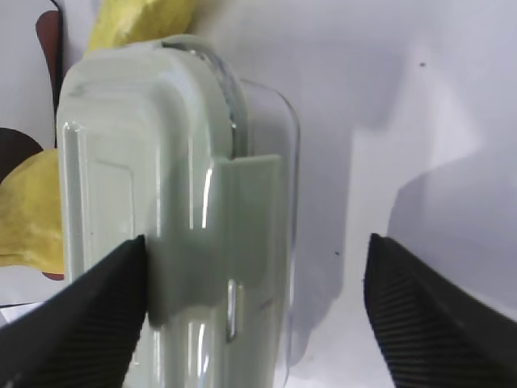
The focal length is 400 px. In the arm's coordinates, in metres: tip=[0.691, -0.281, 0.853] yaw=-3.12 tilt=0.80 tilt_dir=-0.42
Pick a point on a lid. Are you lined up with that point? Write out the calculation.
Lid: at (161, 202)
Spot straight below the gripper: (256, 262)
Offset right in the image ≈ -0.009 m
Offset up in the image ≈ 0.021 m
Image right, in the arm's axes = (cos(yaw), sin(yaw)) = (cos(-3.12), sin(-3.12)) = (-1.000, -0.022)
Image up, in the arm's axes = (-sin(yaw), cos(yaw)) = (0.022, -1.000)
Move = offset right × image right + offset up × image up = -0.009 × (-1.000, -0.022) + 0.021 × (0.022, -1.000) = (0.009, -0.021) m
Target = tip + move = (0.691, -0.281) + (0.009, -0.021) = (0.700, -0.302) m
Distance to move = √(0.009² + (-0.021)²) = 0.023 m
Lined up (within 0.02 m)? 0.023 ≥ 0.02, so no
